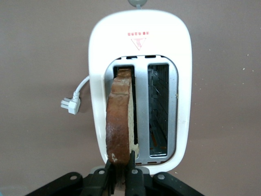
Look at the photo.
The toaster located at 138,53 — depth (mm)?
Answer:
181 mm
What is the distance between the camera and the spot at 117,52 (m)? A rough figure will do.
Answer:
0.18 m
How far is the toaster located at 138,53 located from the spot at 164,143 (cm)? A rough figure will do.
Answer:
13 cm
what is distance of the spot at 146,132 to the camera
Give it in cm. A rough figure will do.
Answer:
22 cm
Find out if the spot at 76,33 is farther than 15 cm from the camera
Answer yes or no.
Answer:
Yes
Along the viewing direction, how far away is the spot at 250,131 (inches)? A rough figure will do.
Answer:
16 in
